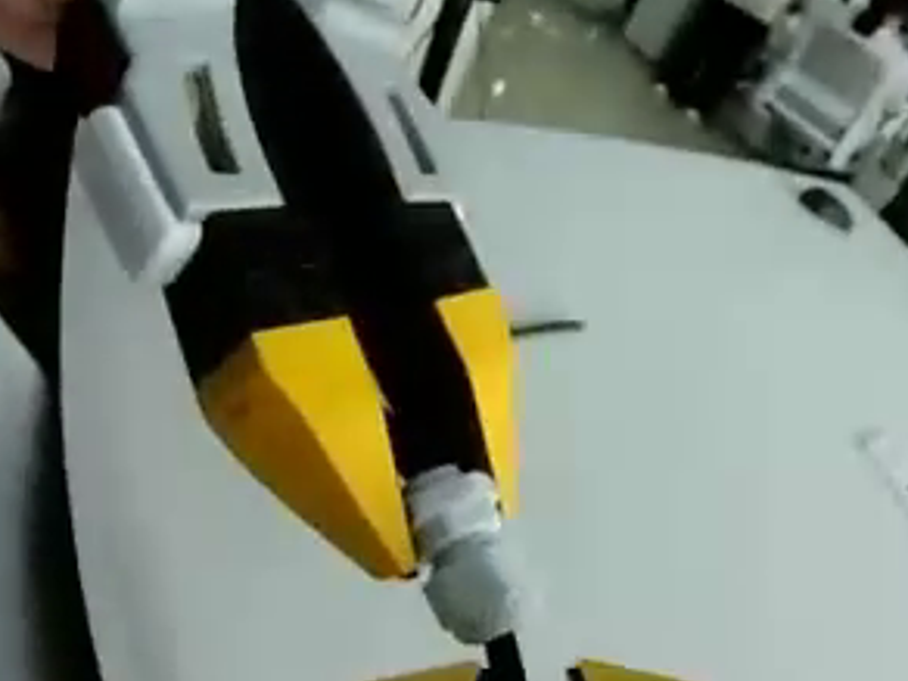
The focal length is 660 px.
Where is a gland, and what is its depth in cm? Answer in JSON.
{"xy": [467, 536], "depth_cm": 11.3}
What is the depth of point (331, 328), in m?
0.108
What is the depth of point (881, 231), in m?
0.998
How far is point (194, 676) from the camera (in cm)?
22.2
